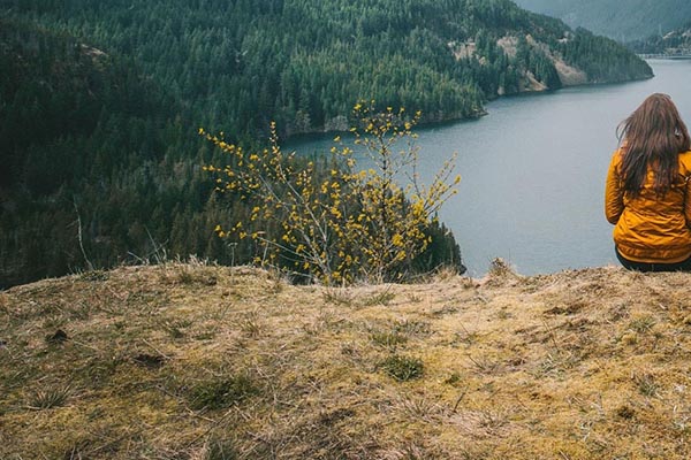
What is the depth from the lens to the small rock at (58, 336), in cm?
538.7
